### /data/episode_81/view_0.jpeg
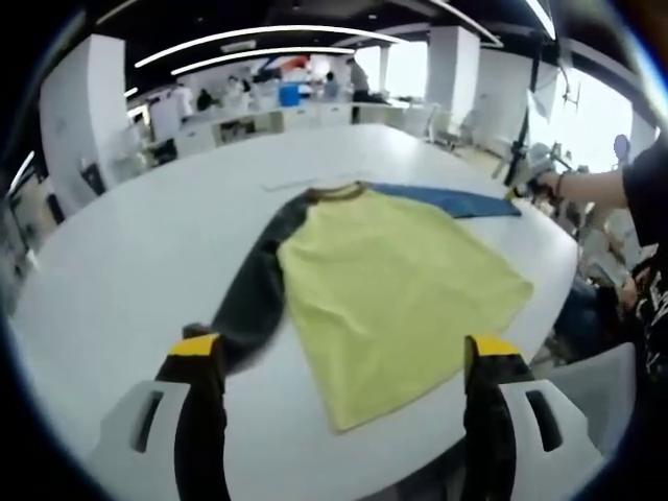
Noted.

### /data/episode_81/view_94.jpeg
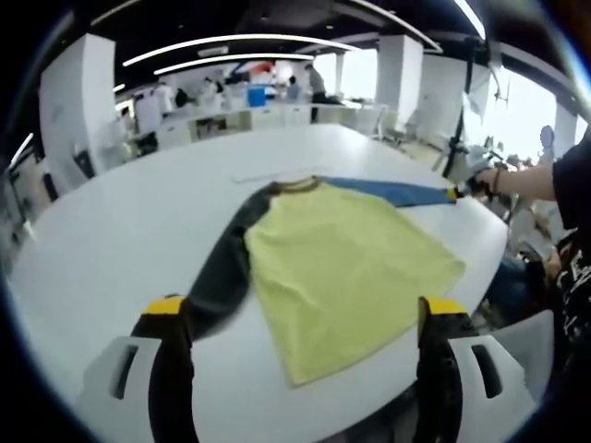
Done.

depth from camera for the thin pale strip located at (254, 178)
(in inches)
Approx. 21.2 inches.

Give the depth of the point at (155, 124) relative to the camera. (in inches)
Approx. 61.9 inches.

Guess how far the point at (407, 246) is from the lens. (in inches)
Approx. 13.2 inches.

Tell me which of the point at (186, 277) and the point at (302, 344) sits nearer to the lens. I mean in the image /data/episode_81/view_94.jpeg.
The point at (302, 344).

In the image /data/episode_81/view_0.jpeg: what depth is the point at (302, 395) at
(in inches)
Approx. 7.4 inches.

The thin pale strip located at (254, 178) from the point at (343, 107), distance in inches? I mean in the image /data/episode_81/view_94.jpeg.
Approx. 97.8 inches.

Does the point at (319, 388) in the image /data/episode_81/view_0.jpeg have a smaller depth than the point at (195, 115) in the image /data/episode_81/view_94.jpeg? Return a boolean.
True

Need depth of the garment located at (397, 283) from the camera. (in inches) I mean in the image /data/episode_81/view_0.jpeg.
Approx. 11.7 inches.

